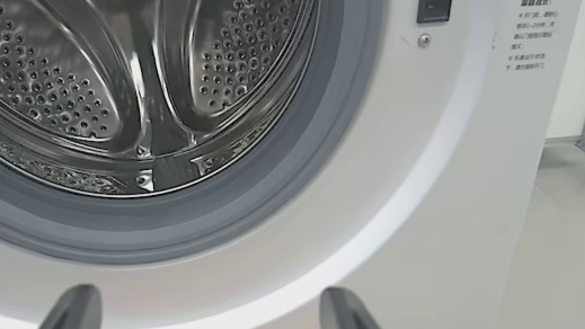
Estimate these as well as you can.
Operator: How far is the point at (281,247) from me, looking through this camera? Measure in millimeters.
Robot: 410 millimetres
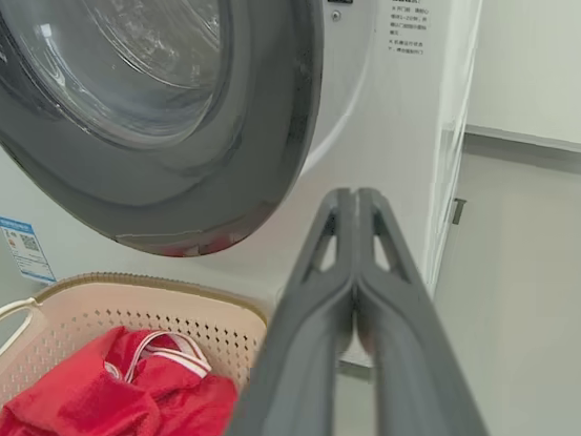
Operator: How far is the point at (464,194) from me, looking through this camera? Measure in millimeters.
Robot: 939 millimetres
